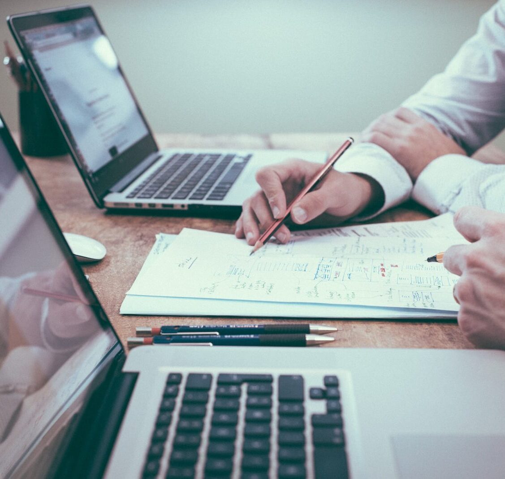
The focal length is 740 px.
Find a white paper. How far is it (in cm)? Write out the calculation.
Pixel: (308, 268)
Edges: (136, 278), (455, 276)
Size in pixels = √((455 - 136)² + (278 - 276)²) = 319 px
True size ≈ 23.4 cm
Depth = focal length · true size / size in pixels = 740 · 23.4 / 319 = 54.3 cm
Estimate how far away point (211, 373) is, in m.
0.428
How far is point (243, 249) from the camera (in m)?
0.578
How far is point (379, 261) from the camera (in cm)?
54.9
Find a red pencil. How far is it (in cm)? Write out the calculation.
Pixel: (303, 194)
Edges: (249, 254), (351, 138)
Size in pixels = √((351 - 249)² + (254 - 138)²) = 154 px
True size ≈ 12.6 cm
Depth = focal length · true size / size in pixels = 740 · 12.6 / 154 = 60.5 cm
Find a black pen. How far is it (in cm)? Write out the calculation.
Pixel: (233, 340)
Edges: (127, 340), (333, 339)
Size in pixels = √((333 - 127)² + (340 - 339)²) = 206 px
True size ≈ 13.1 cm
Depth = focal length · true size / size in pixels = 740 · 13.1 / 206 = 47.1 cm
